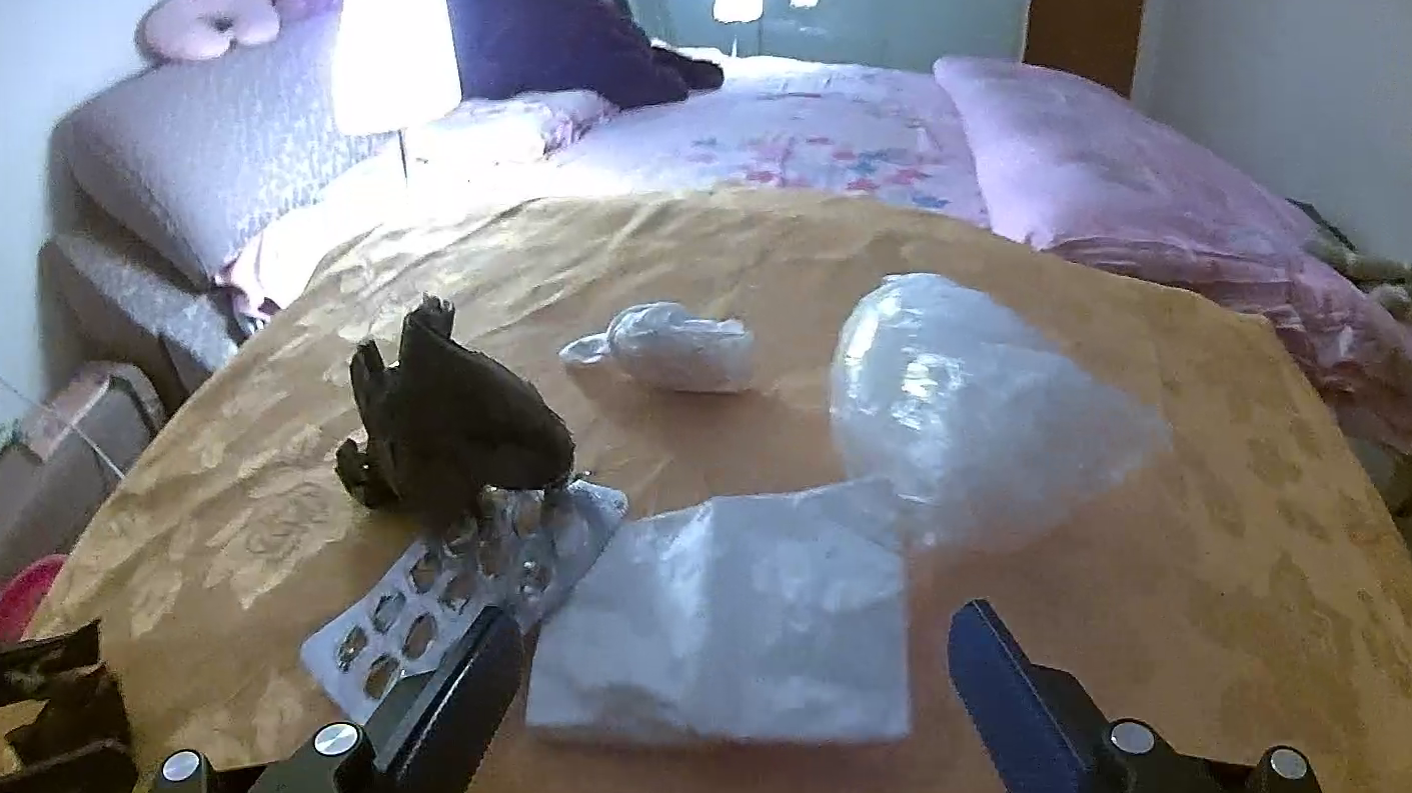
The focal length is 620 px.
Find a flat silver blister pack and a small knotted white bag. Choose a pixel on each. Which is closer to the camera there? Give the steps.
Flat silver blister pack: at (461, 587), depth ≈ 15.1 cm
Small knotted white bag: at (671, 347), depth ≈ 19.2 cm
Depths: 15.1 < 19.2
Closer to the camera: flat silver blister pack
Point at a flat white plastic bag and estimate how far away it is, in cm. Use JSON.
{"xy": [742, 627], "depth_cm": 12.9}
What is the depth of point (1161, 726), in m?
0.12
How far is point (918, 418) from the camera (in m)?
0.13
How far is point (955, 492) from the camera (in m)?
0.12
